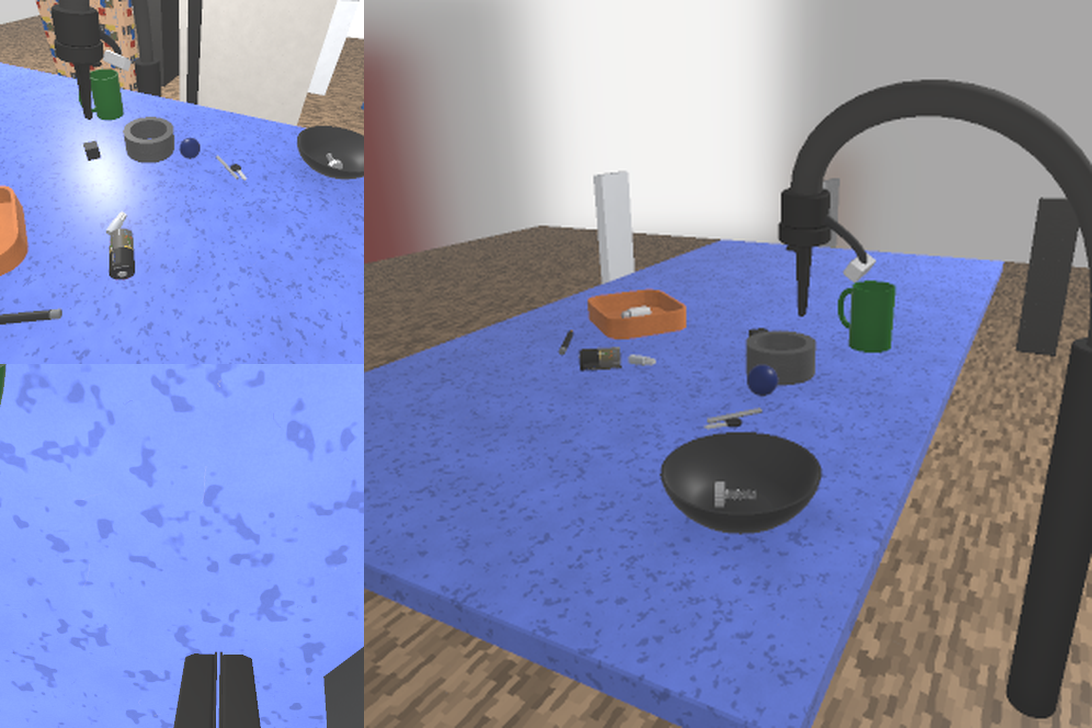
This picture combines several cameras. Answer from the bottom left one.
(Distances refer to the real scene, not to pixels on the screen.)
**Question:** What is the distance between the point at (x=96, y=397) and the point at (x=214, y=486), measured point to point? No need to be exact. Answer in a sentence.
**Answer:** The distance separating the point at (x=96, y=397) and the point at (x=214, y=486) is roughly 41 millimetres.

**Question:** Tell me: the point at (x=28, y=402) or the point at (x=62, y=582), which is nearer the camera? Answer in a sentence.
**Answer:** Measured from the camera, the closer of the point at (x=28, y=402) and the point at (x=62, y=582) is the point at (x=28, y=402).

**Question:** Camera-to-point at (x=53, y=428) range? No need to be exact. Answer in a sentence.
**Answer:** Measured from the camera, the point at (x=53, y=428) is 147 millimetres away.

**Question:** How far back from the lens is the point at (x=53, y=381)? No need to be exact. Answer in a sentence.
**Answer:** In camera coordinates, the point at (x=53, y=381) has a depth of 139 millimetres.

